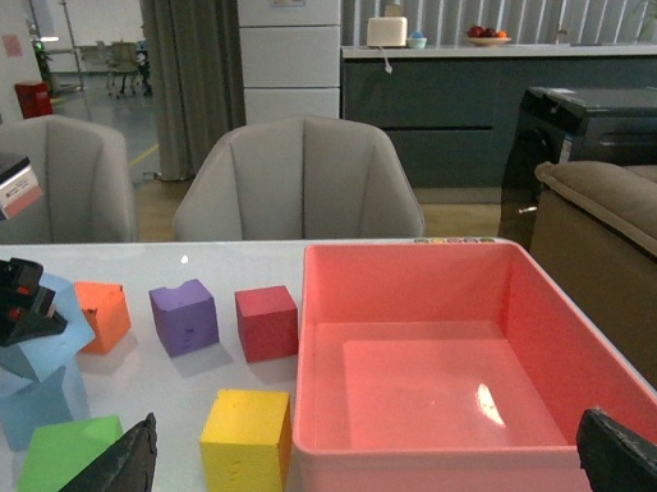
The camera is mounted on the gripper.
What depth would a depth sensor at the camera report for the blue block at (27, 405)? No need to be exact. -> 43 cm
